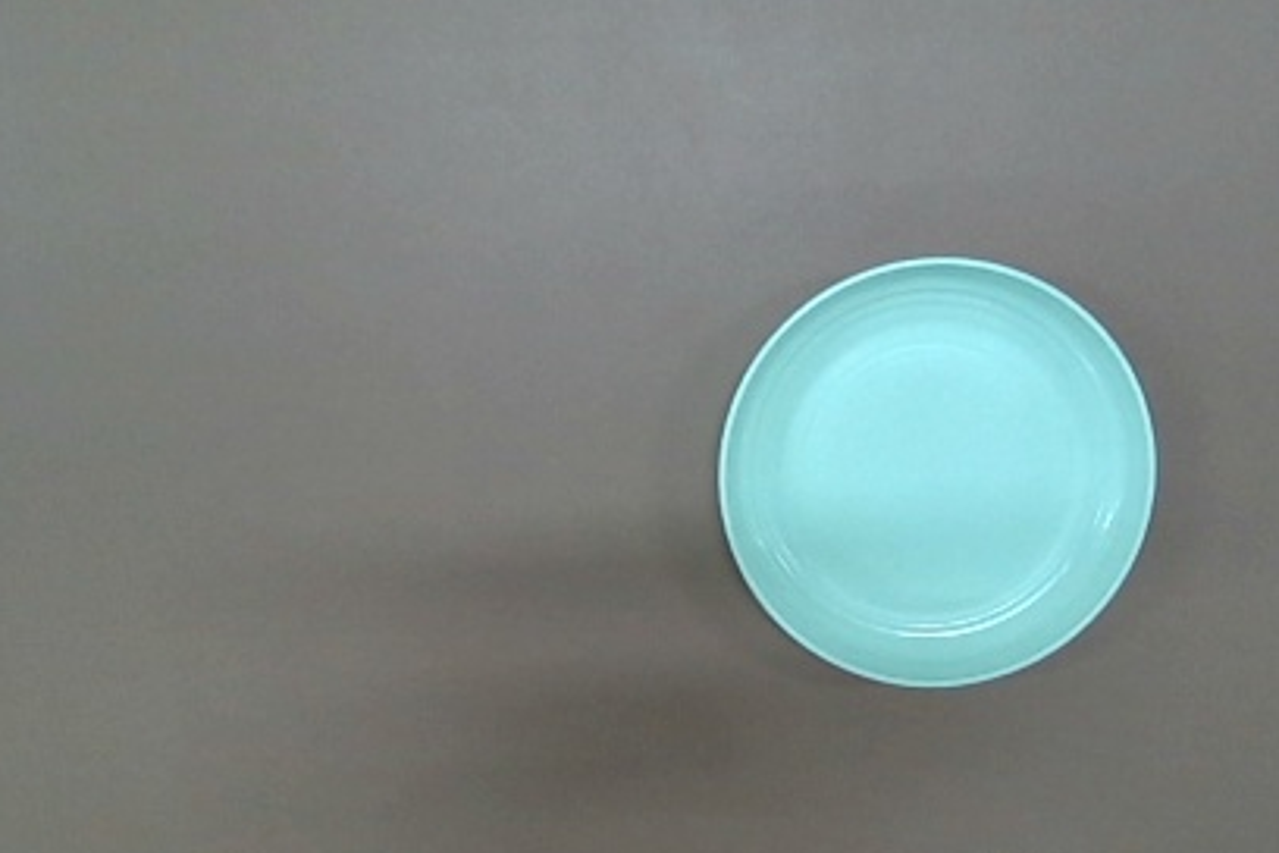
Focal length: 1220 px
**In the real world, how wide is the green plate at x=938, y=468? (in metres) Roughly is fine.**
About 0.20 m

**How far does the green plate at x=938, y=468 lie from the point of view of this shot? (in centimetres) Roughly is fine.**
About 57 cm

